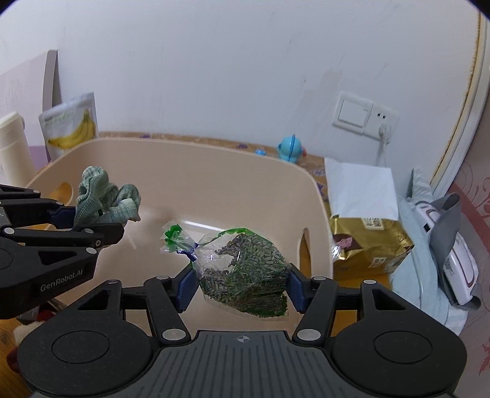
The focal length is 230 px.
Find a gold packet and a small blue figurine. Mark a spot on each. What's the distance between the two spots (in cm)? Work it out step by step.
Gold packet: at (377, 245), depth: about 23.8 cm
Small blue figurine: at (289, 150), depth: about 43.9 cm
Offset across the image: about 17.8 cm
Depth offset = 43.9 - 23.8 = 20.1 cm
Total distance = sqrt(offset across the image^2 + depth offset^2) = sqrt(17.8^2 + 20.1^2) = 26.8 cm
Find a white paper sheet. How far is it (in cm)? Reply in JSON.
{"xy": [361, 190], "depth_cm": 28.1}
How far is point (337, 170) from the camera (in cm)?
27.8
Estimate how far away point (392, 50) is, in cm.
33.4
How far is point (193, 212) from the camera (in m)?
0.300
